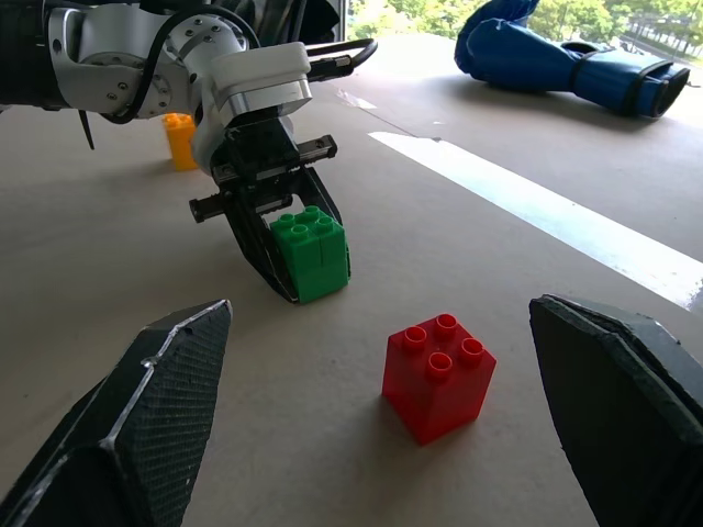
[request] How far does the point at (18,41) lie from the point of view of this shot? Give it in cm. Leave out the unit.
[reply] 24.8
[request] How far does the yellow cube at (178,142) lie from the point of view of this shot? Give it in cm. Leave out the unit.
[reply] 34.9
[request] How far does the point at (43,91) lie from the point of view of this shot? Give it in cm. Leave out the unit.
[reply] 26.6
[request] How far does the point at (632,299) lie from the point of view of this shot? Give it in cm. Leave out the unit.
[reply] 23.5
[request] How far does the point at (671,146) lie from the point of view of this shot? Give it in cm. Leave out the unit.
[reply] 40.9
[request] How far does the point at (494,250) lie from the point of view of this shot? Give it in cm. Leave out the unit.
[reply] 27.1
